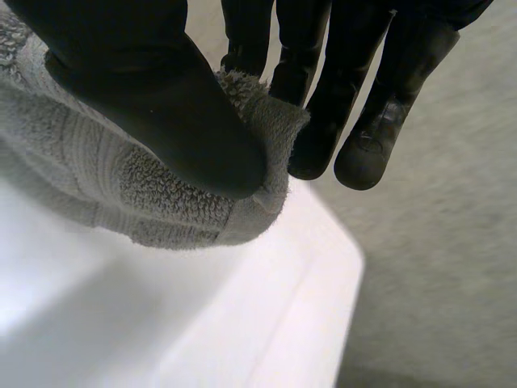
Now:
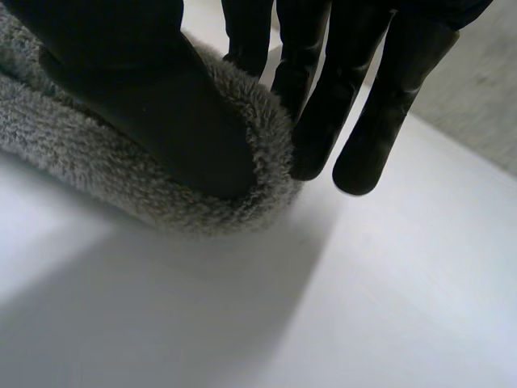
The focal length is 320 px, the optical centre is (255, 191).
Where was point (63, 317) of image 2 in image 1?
out of view
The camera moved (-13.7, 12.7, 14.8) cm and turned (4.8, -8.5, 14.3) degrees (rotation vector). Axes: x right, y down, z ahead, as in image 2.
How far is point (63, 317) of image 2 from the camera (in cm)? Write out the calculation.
Match in image 1: out of view, so can't triangulate
Depth by eye ≈ 13.5 cm
